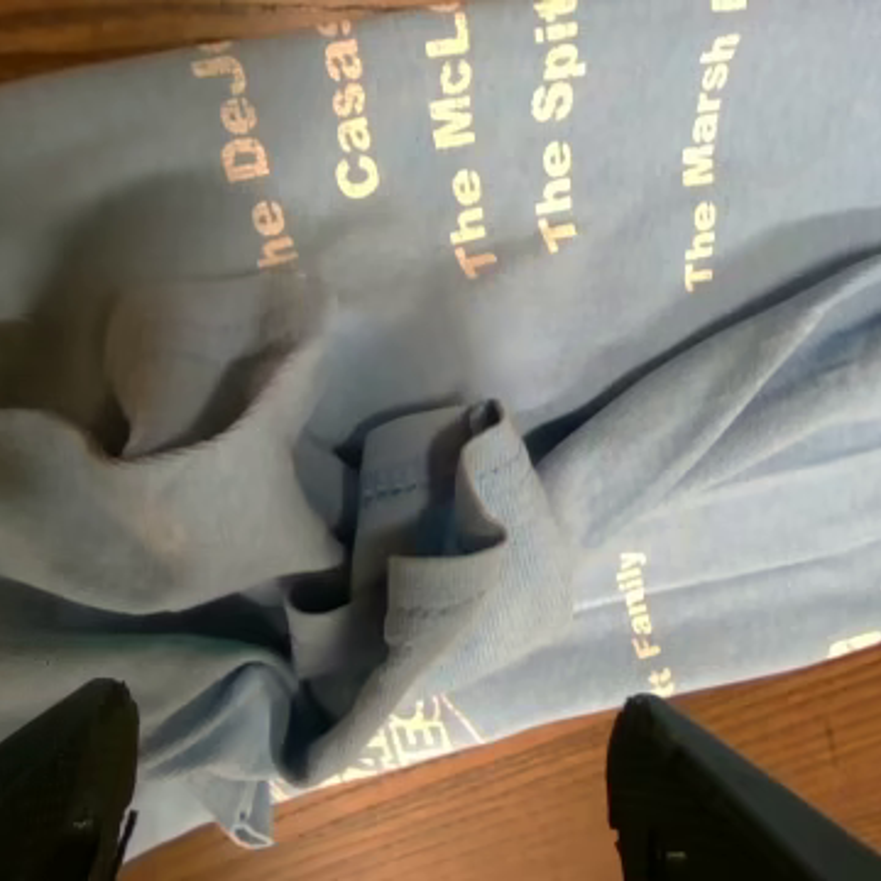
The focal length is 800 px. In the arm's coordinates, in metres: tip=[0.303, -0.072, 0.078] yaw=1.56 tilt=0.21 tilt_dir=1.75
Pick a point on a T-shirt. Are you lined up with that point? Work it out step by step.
T-shirt: at (407, 380)
Spot straight below the gripper: (295, 441)
Gap right in the image ≈ 0.025 m
Gap up in the image ≈ 0.012 m
Image right, in the arm's axes = (cos(yaw), sin(yaw)) = (cos(1.56), sin(1.56)) = (0.011, 1.000)
Image up, in the arm's axes = (-sin(yaw), cos(yaw)) = (-1.000, 0.011)
Move = gap right × image right + gap up × image up = 0.025 × (0.011, 1.000) + 0.012 × (-1.000, 0.011) = (-0.012, 0.025) m
New position = tip + move = (0.303, -0.072) + (-0.012, 0.025) = (0.291, -0.047) m
Distance to move = √((-0.012)² + 0.025²) = 0.028 m
Lined up (within 0.02 m)? 0.028 ≥ 0.02, so no
